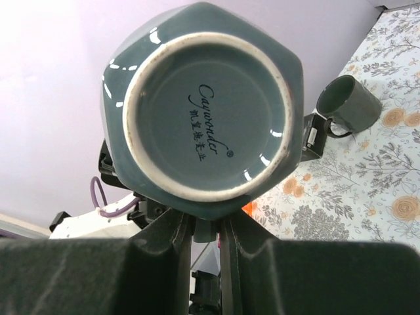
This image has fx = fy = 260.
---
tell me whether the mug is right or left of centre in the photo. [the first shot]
right

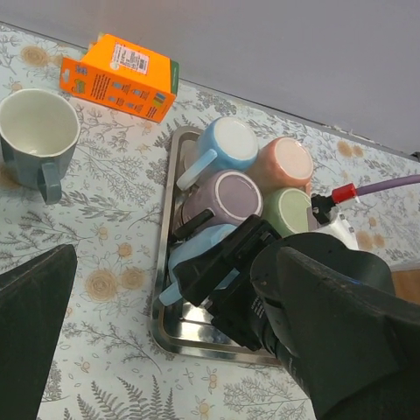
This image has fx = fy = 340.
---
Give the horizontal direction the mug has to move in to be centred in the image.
right

